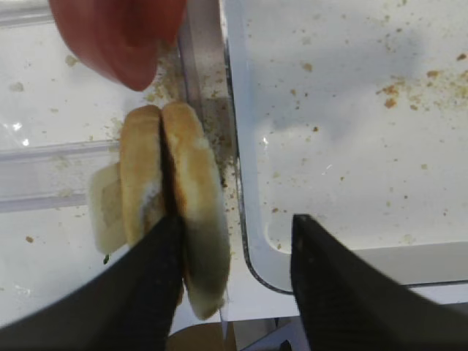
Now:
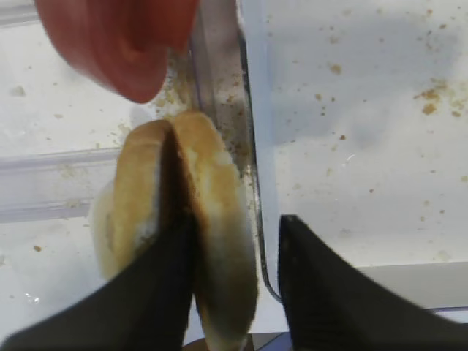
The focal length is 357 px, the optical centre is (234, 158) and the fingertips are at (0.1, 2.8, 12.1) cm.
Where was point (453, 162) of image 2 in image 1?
[413, 151]
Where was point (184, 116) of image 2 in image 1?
[170, 106]
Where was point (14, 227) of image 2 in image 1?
[8, 218]
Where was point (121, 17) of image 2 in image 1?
[121, 14]
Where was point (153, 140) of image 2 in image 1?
[151, 117]
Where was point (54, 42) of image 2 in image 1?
[63, 34]
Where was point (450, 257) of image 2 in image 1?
[415, 240]
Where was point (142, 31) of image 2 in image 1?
[138, 27]
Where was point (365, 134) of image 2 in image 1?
[336, 126]
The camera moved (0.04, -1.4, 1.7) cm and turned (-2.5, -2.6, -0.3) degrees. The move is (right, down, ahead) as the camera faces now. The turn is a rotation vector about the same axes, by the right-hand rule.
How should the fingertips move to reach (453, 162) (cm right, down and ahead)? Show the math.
In image 1: (413, 151)
Lens distortion: small
With the camera's turn undone = (413, 151) rotated by (2.5, 2.6, 0.3) degrees = (434, 136)
Parallax in y = 136 − 162 = -26 px
Pixels from centre = 136 − 158 = -22 px
Depth = (focal length × move down − pixels from centre × move ahead) ÷ parallax = (357 × (-1.4) − (-22) × 1.7) ÷ (-26) = (-499.8 − (-37.4)) ÷ (-26) = -462.4 ÷ (-26) = 17.8 cm
Right of the camera ≈ 10.7 cm
Down from the camera ≈ 0.2 cm
Offset = (right, down, depth) − fingertips = (10.7, 0.2, 17.8) − (0.1, 2.8, 12.1) = (10.6, -2.6, 5.7) cm
Would the fingertips close on that exact spot? no
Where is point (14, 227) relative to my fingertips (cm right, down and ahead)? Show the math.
In image 1: (8, 218)
Lens distortion: small
With the camera's turn undone = (8, 218) rotated by (2.5, 2.6, 0.3) degrees = (31, 200)
Parallax in y = 200 − 227 = -27 px
Pixels from centre = 200 − 158 = 42 px
Depth = (focal length × move down − pixels from centre × move ahead) ÷ parallax = (357 × (-1.4) − 42 × 1.7) ÷ (-27) = (-499.8 − 71.4) ÷ (-27) = -571.2 ÷ (-27) = 21.2 cm
Right of the camera = (x − centre x) × depth ÷ focal length = (14 − 234) × 21.2 ÷ 357 = -13.1 cm
Down from the camera = (y − centre y) × depth ÷ focal length = (227 − 158) × 21.2 ÷ 357 = 4.1 cm
Offset = (right, down, depth) − fingertips = (-13.1, 4.1, 21.2) − (0.1, 2.8, 12.1) = (-13.2, 1.3, 9.1) cm
Would the fingertips close on that exact spot? no
